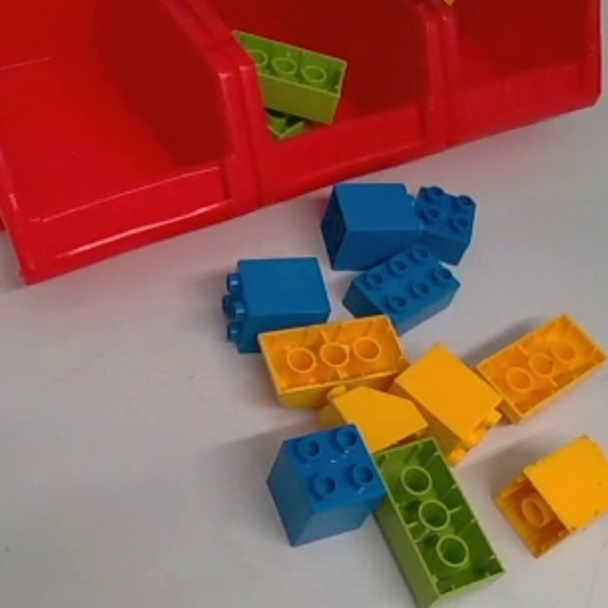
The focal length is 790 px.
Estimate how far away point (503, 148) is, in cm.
47.2
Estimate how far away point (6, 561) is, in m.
0.30
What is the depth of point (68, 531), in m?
0.31
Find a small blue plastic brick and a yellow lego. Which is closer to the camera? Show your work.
Small blue plastic brick: at (325, 485), depth ≈ 29.8 cm
Yellow lego: at (555, 355), depth ≈ 36.8 cm
Depths: 29.8 < 36.8
Closer to the camera: small blue plastic brick
